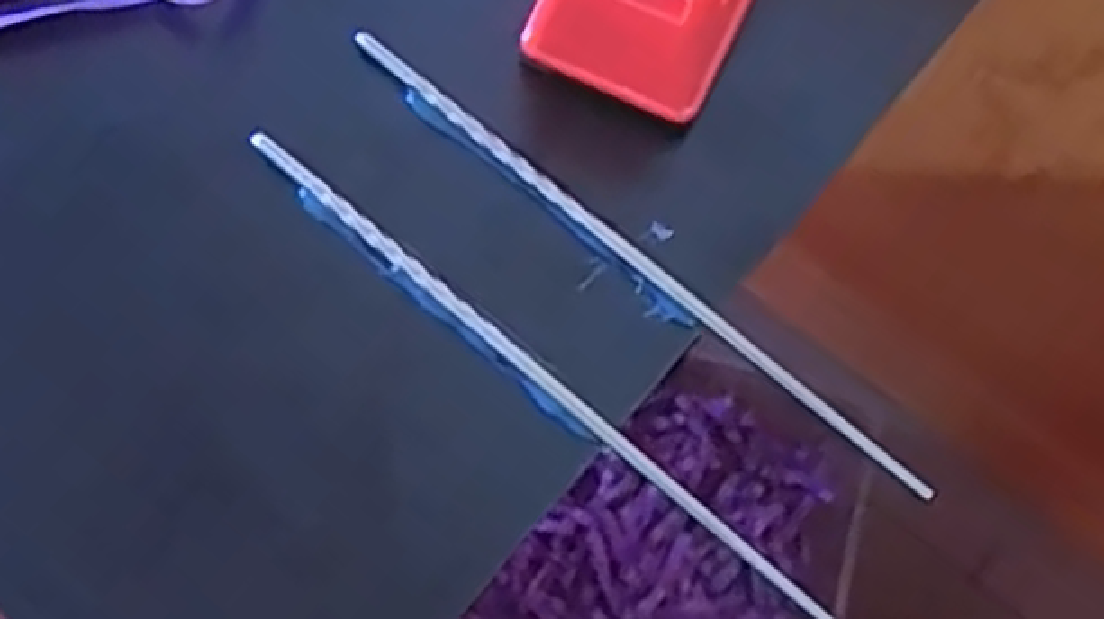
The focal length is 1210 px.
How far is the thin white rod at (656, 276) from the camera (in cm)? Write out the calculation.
Endpoints: (354, 39), (922, 502)
True size: about 22.8 cm
Size in pixels = sqrt((922 - 354)^2 + (502 - 39)^2) = 733 px
Distance = focal length * true size / size in pixels = 1210 * 22.8 / 733 = 37.6 cm
